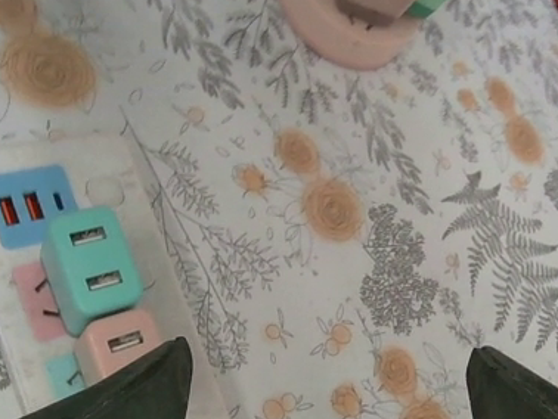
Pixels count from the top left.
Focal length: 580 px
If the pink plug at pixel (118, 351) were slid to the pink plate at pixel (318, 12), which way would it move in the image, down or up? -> Up
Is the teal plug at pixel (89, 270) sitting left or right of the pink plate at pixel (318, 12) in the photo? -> Left
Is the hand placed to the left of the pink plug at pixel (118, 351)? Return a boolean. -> False
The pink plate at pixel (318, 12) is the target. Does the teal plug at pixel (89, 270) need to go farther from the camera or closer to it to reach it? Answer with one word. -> Farther
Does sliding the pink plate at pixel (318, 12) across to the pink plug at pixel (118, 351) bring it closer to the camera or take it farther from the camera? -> Closer
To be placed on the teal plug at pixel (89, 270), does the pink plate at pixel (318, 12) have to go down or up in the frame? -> Down
